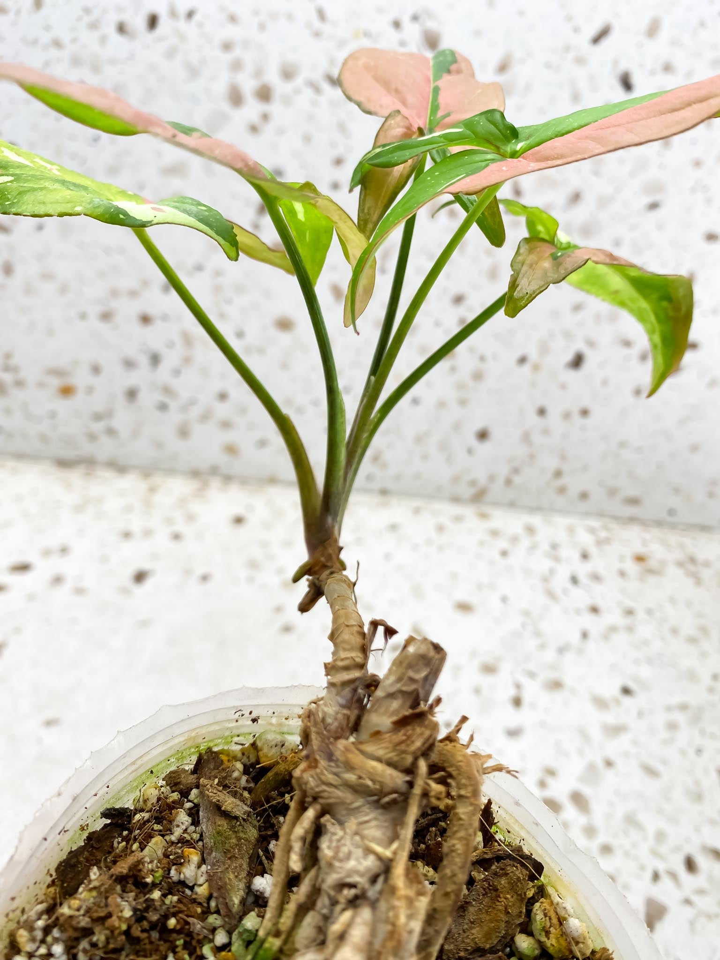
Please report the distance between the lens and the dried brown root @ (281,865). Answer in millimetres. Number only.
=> 137
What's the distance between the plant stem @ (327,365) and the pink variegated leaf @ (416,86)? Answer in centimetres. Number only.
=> 6.1
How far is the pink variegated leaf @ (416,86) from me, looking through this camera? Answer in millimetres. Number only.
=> 182
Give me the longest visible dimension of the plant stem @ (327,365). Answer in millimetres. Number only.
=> 73
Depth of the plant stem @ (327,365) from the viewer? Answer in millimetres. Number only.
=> 178
